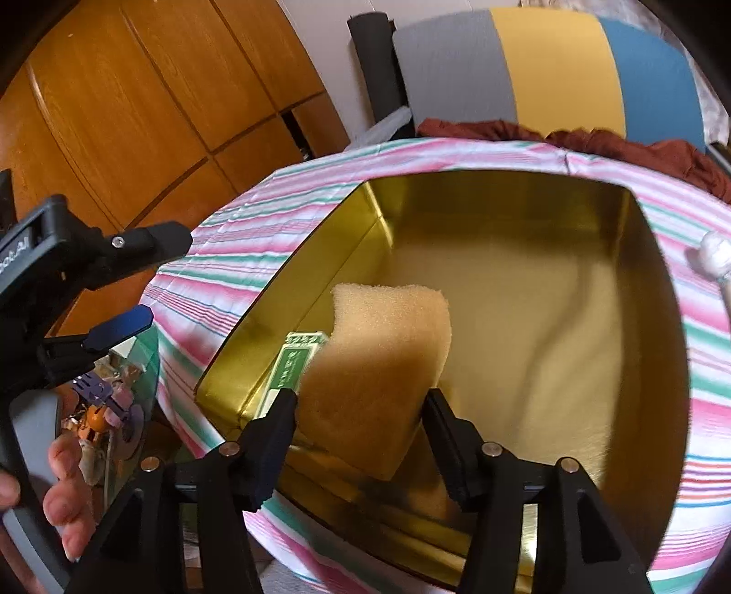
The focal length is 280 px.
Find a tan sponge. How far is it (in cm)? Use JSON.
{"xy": [364, 388], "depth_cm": 11.1}
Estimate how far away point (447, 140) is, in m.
0.385
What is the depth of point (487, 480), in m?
0.064
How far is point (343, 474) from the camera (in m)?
0.149
